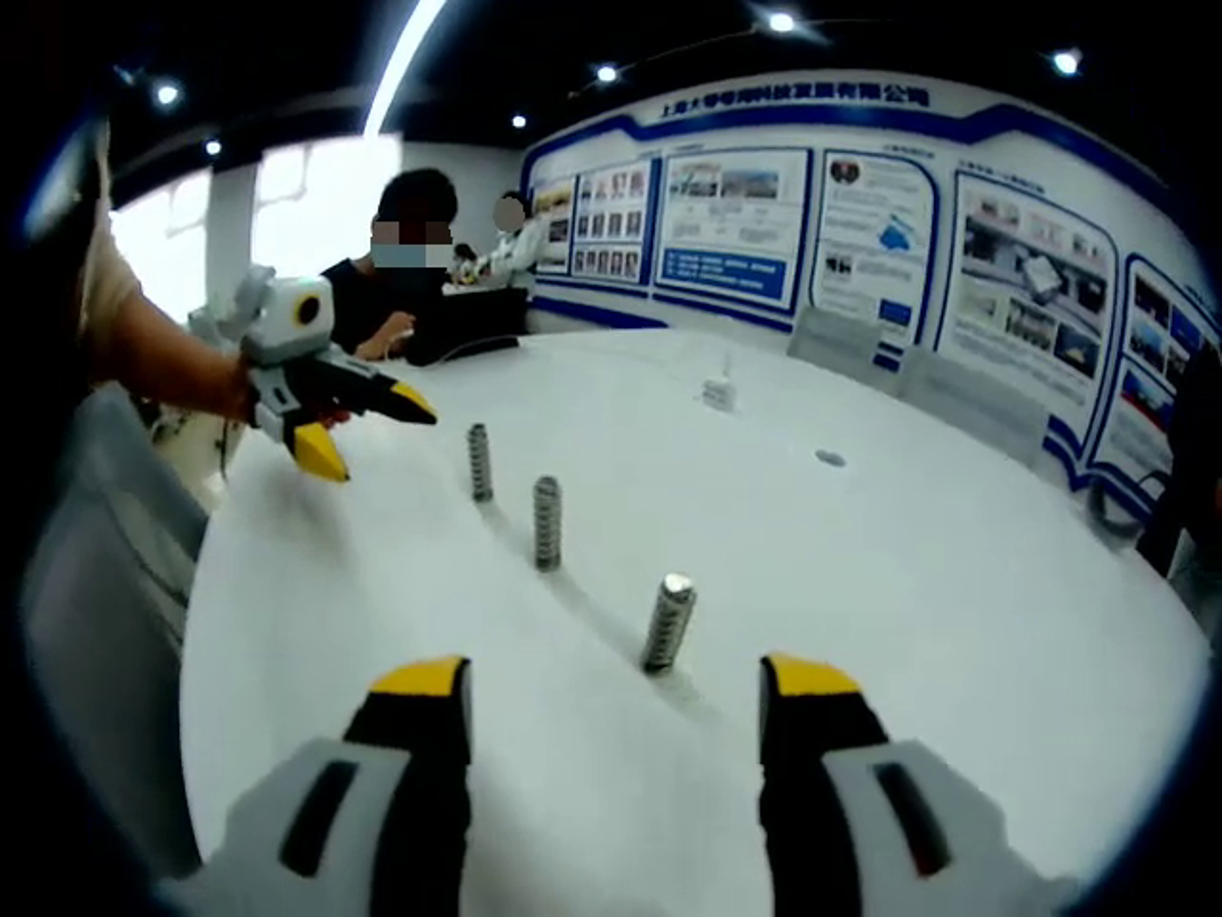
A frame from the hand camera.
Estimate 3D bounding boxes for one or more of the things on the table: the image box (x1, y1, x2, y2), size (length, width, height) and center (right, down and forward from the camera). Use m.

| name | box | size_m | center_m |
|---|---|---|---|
| silver metal spring | [642, 573, 697, 674] | [0.015, 0.008, 0.058] | [0.024, 0.075, 0.161] |

